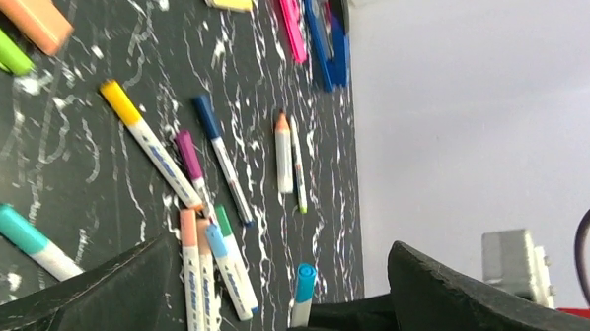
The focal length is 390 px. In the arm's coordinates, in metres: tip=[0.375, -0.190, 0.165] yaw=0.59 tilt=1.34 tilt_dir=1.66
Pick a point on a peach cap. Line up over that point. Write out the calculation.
Peach cap: pixel (27, 5)
Going straight down, the gripper lands at: (47, 249)
Error right in the picture ≈ -0.029 m
Error up in the picture ≈ 0.127 m
Picture right, in the arm's axes = (cos(yaw), sin(yaw)) = (cos(0.59), sin(0.59)) = (0.831, 0.556)
Picture up, in the arm's axes = (-sin(yaw), cos(yaw)) = (-0.556, 0.831)
Move = error right * picture right + error up * picture up = -0.029 * (0.831, 0.556) + 0.127 * (-0.556, 0.831) = (-0.095, 0.089) m
Goal = tip + move = (0.375, -0.190) + (-0.095, 0.089) = (0.280, -0.101) m
Length of the move = sqrt((-0.095)^2 + 0.089^2) = 0.130 m
Lined up before the move (within 0.02 m)? 0.130 >= 0.02, so no
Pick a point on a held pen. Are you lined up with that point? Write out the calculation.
Held pen: pixel (304, 295)
Going straight down, the gripper lands at: (47, 249)
Error right in the picture ≈ 0.113 m
Error up in the picture ≈ -0.027 m
Picture right, in the arm's axes = (cos(yaw), sin(yaw)) = (cos(0.59), sin(0.59)) = (0.831, 0.556)
Picture up, in the arm's axes = (-sin(yaw), cos(yaw)) = (-0.556, 0.831)
Move = error right * picture right + error up * picture up = 0.113 * (0.831, 0.556) + (-0.027) * (-0.556, 0.831) = (0.109, 0.040) m
Goal = tip + move = (0.375, -0.190) + (0.109, 0.040) = (0.484, -0.150) m
Length of the move = sqrt(0.109^2 + 0.040^2) = 0.116 m
Lined up (within 0.02 m)? 0.116 >= 0.02, so no
